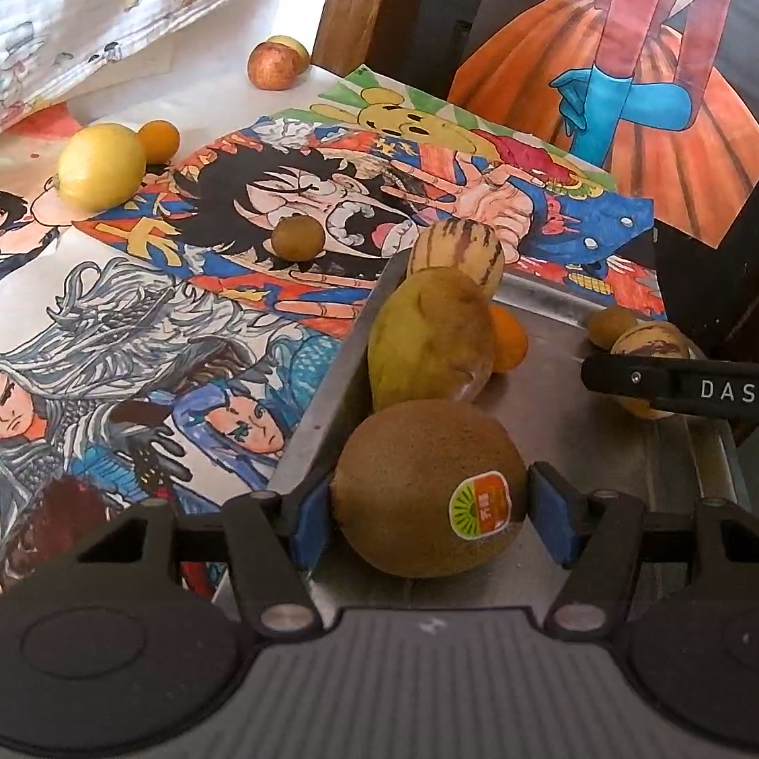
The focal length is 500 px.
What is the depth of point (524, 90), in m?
0.749
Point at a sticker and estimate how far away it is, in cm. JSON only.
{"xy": [480, 505], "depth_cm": 12.1}
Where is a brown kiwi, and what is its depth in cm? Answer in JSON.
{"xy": [405, 496], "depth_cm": 11.9}
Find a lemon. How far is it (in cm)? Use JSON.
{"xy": [102, 163], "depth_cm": 21.5}
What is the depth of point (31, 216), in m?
0.217
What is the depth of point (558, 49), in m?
0.692
